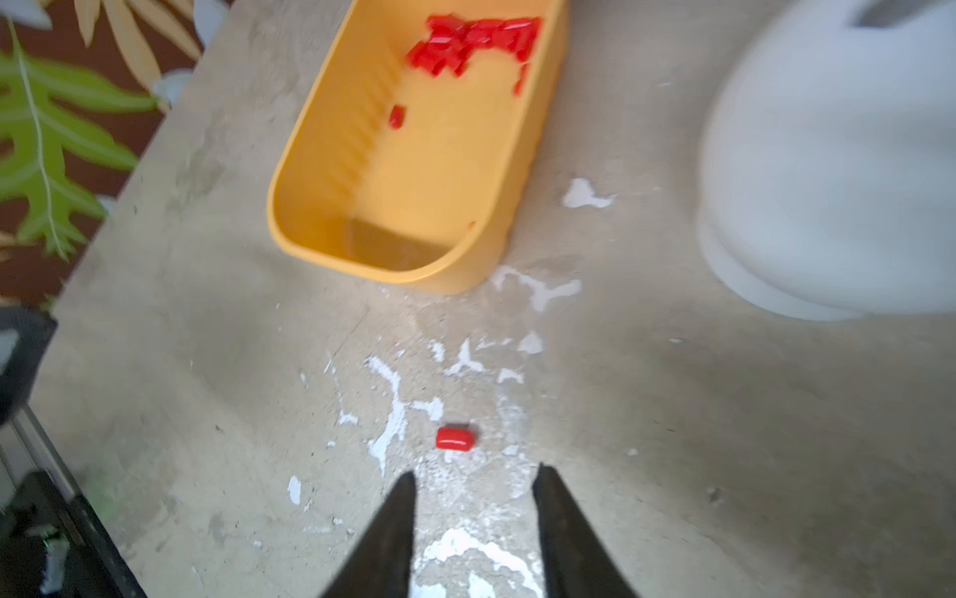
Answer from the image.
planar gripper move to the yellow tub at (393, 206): 2.6 in left / 1.2 in up.
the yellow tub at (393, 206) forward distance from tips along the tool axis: 7.9 in.
